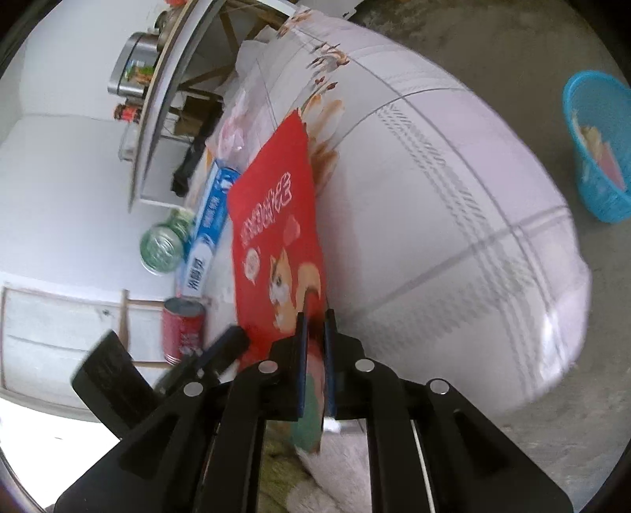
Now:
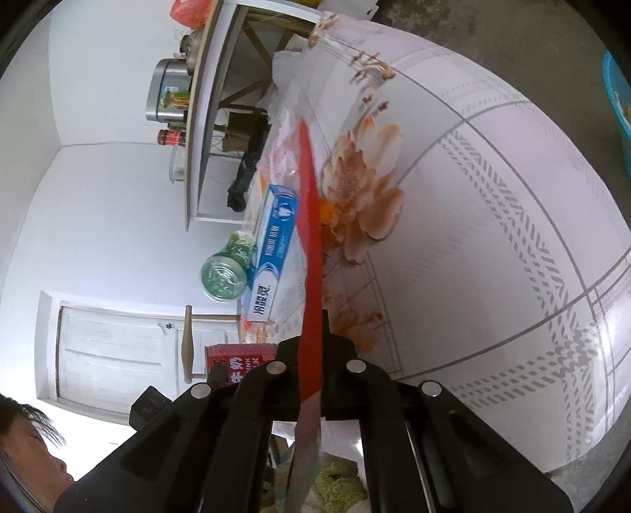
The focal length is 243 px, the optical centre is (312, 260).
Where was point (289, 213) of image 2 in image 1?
[230, 186]
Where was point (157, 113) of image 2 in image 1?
[118, 86]
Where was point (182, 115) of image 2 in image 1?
[142, 91]
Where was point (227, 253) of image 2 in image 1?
[167, 225]
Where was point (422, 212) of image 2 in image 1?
[353, 169]
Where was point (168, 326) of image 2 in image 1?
[105, 312]
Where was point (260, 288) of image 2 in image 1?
[196, 261]
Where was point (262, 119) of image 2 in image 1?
[217, 106]
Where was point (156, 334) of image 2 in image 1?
[93, 320]
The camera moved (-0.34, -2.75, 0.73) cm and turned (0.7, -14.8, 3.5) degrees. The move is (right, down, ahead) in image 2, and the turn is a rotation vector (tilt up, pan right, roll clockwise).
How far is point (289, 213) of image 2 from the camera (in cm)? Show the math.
Same point in image 1: (230, 186)
Lens distortion: too large to triangulate
Estimated depth ≈ 27.5 cm
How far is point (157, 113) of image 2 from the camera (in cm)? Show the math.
Same point in image 1: (118, 86)
Lens distortion: too large to triangulate
Estimated depth ≈ 63.7 cm
